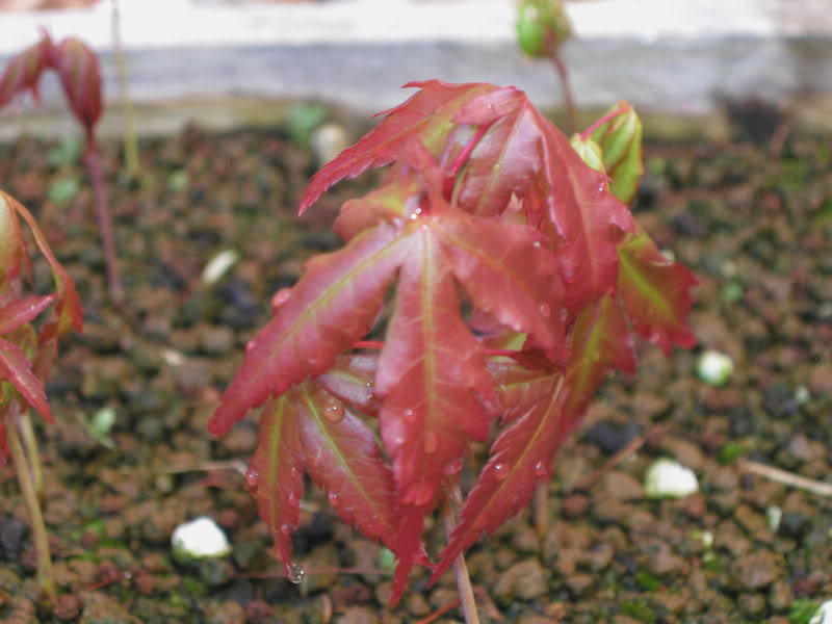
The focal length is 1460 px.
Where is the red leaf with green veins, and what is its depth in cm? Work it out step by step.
Pixel: (430, 375)
Endpoints: (423, 513), (430, 226)
Apparent size = √((430 - 423)² + (513 - 226)²) = 287 px
Actual size ≈ 2.2 cm
Depth = focal length × actual size / apparent size = 1460 × 2.2 / 287 = 11.2 cm
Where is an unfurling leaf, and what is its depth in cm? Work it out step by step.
Pixel: (80, 80)
Endpoints: (69, 36), (92, 140)
Apparent size = √((92 - 69)² + (140 - 36)²) = 107 px
Actual size ≈ 1.3 cm
Depth = focal length × actual size / apparent size = 1460 × 1.3 / 107 = 17.7 cm
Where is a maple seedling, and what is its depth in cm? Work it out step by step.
Pixel: (455, 321)
Endpoints: (284, 563), (617, 105)
Apparent size = √((617 - 284)² + (563 - 105)²) = 566 px
Actual size ≈ 4.6 cm
Depth = focal length × actual size / apparent size = 1460 × 4.6 / 566 = 11.9 cm
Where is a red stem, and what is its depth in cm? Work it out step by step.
Pixel: (104, 222)
Endpoints: (89, 140), (119, 303)
Apparent size = √((119 - 89)² + (303 - 140)²) = 166 px
Actual size ≈ 2.2 cm
Depth = focal length × actual size / apparent size = 1460 × 2.2 / 166 = 19.3 cm
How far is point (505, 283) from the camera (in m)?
0.11
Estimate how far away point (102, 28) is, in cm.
23.4
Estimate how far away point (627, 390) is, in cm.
18.8
